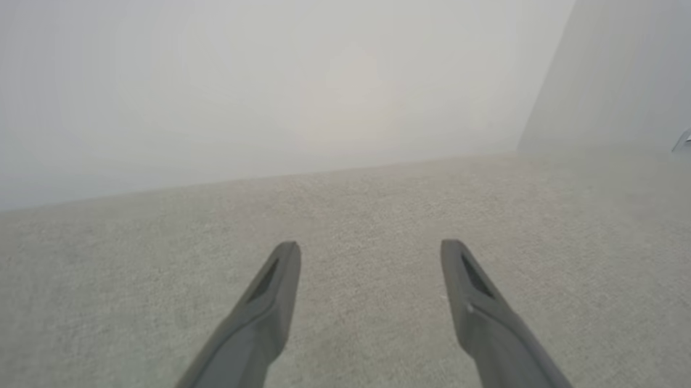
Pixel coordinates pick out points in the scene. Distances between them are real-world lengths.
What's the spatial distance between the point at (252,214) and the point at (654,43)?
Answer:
97.7 centimeters.
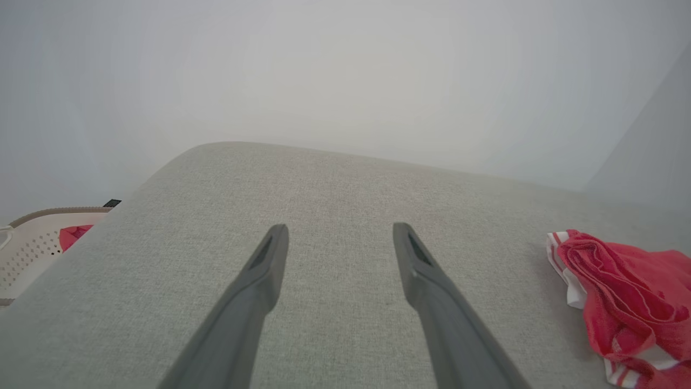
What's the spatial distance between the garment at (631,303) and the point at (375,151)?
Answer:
54.2 centimeters.
